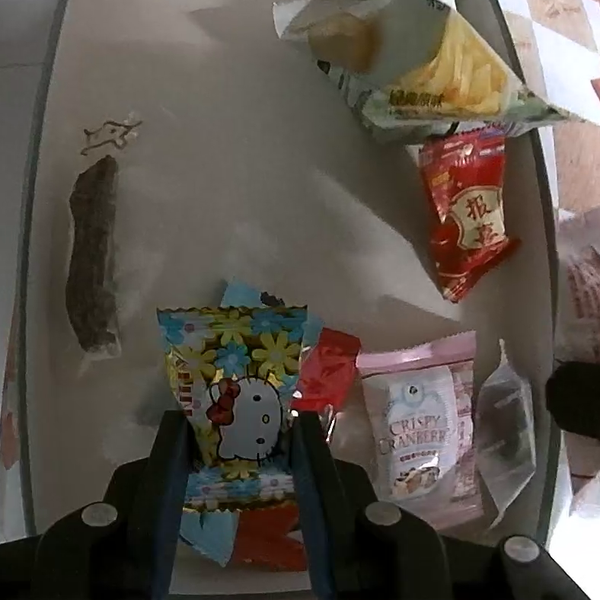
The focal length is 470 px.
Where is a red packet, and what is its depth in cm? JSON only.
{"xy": [466, 212], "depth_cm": 15.6}
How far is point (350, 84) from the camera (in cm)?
17.1
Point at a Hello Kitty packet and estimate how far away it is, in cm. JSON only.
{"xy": [235, 390], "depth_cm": 11.0}
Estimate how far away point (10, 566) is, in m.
0.068
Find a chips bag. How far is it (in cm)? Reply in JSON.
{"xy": [416, 70], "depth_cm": 13.0}
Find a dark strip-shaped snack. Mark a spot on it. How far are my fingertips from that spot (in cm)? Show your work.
Where the fingertips would meet: pixel (239, 430), depth ≈ 13.1 cm
Dark strip-shaped snack: pixel (94, 253), depth ≈ 15.9 cm
Forward = object depth − fingertip depth = 15.9 − 13.1 = 2.8 cm
Right of the fingertips ≈ -5.1 cm
Down from the fingertips ≈ -5.4 cm
Distance = √(forward² + right² + down²) = √(2.8² + (-5.1)² + (-5.4)²) = 7.9 cm
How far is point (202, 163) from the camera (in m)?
0.181
